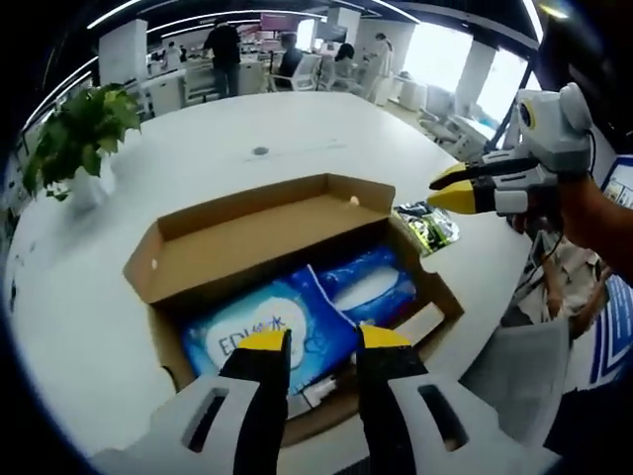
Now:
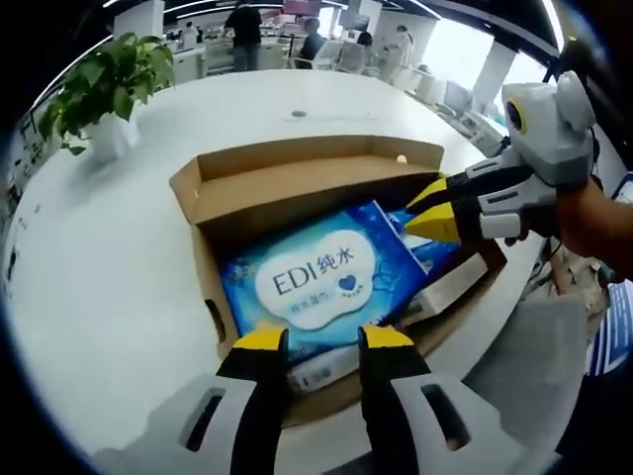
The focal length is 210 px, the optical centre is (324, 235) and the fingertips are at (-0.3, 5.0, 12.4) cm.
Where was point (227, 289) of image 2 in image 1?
[186, 347]
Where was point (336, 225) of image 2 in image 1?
[270, 293]
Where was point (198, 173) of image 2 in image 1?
[158, 238]
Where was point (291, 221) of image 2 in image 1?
[233, 290]
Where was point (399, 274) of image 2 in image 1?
[330, 339]
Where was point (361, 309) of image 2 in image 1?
[296, 368]
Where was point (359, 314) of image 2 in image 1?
[292, 374]
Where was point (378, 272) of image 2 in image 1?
[311, 336]
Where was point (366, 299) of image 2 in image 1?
[299, 361]
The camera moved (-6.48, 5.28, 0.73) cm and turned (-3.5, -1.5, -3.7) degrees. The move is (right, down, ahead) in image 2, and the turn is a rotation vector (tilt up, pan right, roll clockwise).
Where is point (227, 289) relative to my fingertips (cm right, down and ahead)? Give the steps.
In image 1: (186, 347)
Lens distortion: too large to triangulate
Depth ~ 16.8 cm
Right of the camera ~ -8.6 cm
Down from the camera ~ 4.8 cm
From the fingertips = (right, down, depth) - fingertips = (-8.6, 4.8, 16.8) - (-0.3, 5.0, 12.4) = (-8.3, -0.2, 4.4) cm
Is that point where the fingertips would close? no
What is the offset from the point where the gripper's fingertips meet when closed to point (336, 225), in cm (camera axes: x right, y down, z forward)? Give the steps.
In image 1: (270, 293)
Lens distortion: small
Corrected for the turn = (270, 293) rotated by (3.5, 1.5, 3.7) degrees = (273, 276)
Parallax in x = 273 - 336 = -63 px
Pixels from centre = 273 - 324 = -51 px
Depth = (focal length * move right - pixels from centre * move ahead) / parallax = (210 * (-6.48) - (-51) * 0.73) / (-63) = (-1360.8 - (-37.23)) / (-63) = -1323.57 / (-63) = 21.0 cm
Right of the camera = (x - centre x) * depth / focal length = (336 - 324) * 21.0 / 210 = 1.2 cm
Down from the camera = (y - centre y) * depth / focal length = (225 - 235) * 21.0 / 210 = -1.0 cm
From the fingertips = (right, down, depth) - fingertips = (1.2, -1.0, 21.0) - (-0.3, 5.0, 12.4) = (1.5, -6.0, 8.6) cm
Is that point where the fingertips would close? no
